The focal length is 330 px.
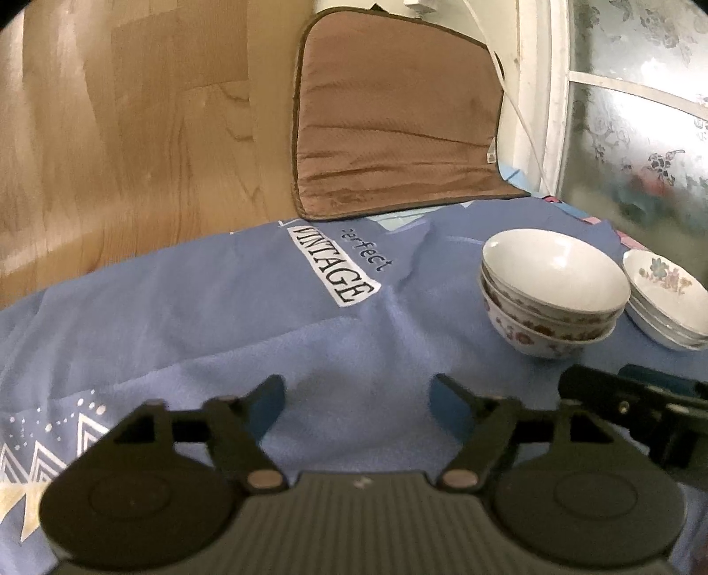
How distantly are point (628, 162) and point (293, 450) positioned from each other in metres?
0.621

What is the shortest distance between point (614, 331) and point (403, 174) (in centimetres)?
35.9

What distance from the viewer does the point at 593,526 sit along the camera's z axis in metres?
0.035

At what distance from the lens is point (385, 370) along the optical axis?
16.7 cm

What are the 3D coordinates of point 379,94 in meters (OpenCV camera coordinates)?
(0.021, -0.281, 0.384)

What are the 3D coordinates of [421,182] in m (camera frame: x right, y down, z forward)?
(0.087, -0.176, 0.462)

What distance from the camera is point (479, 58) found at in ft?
1.332

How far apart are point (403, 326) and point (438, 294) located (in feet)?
0.144

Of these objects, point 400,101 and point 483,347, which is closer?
point 483,347

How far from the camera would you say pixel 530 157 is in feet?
1.782

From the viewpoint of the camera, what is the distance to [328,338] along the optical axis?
0.616ft

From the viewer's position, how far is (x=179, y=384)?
0.158 m

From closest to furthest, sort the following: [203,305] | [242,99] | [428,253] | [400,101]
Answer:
[203,305] < [428,253] < [242,99] < [400,101]

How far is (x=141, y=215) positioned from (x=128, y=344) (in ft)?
0.786

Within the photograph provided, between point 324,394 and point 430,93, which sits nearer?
point 324,394

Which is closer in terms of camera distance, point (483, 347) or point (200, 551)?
point (200, 551)

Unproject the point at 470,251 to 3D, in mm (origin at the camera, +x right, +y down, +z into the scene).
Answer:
(93, -42, 274)

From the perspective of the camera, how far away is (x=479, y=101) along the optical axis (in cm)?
45.1

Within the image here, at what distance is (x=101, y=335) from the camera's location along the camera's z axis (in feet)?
0.632

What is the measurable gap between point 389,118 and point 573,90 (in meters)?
0.380

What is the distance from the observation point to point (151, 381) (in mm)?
158

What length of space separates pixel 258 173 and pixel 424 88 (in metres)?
0.268

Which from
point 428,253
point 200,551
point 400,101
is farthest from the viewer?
point 400,101
